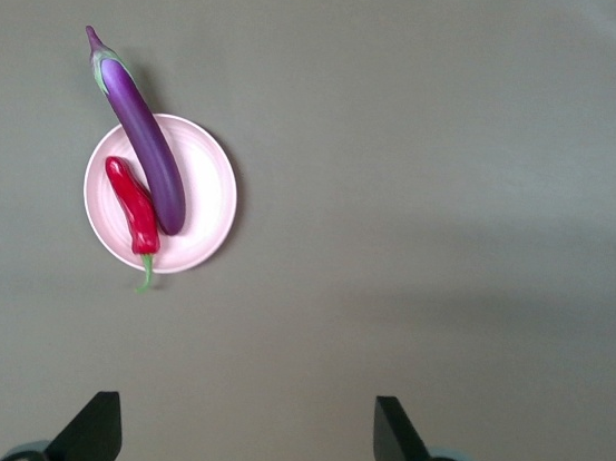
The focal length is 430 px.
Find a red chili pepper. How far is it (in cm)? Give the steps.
Position in the image: (132, 194)
Opposite edges: (121, 159), (151, 271)
Apparent size = sqrt((151 - 121)**2 + (271 - 159)**2) = 116 px
Physical size ~ 14.6 cm
Depth = focal length * physical size / apparent size = 430 * 14.6 / 116 = 54.1 cm
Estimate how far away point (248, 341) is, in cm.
58.5
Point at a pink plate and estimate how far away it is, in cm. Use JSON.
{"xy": [206, 169], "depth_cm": 54.9}
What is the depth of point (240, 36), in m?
0.533
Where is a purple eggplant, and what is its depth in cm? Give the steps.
Position in the image: (111, 75)
Opposite edges: (101, 41), (182, 227)
Apparent size = sqrt((182 - 101)**2 + (227 - 41)**2) = 203 px
Physical size ~ 23.5 cm
Depth = focal length * physical size / apparent size = 430 * 23.5 / 203 = 49.8 cm
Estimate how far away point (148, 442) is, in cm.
61.9
